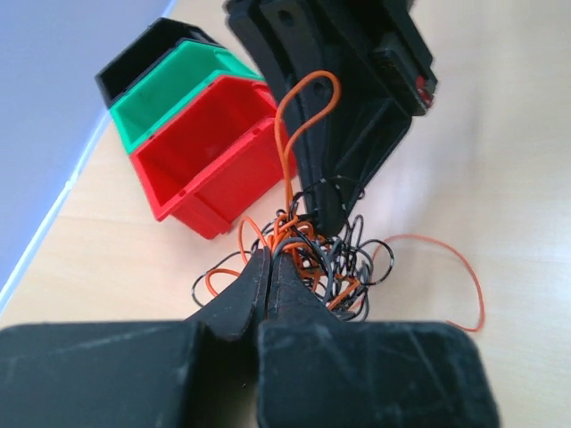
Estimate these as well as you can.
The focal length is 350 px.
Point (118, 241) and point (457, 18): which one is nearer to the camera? Point (457, 18).
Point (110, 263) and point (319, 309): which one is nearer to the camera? Point (319, 309).
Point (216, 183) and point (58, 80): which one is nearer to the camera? Point (216, 183).
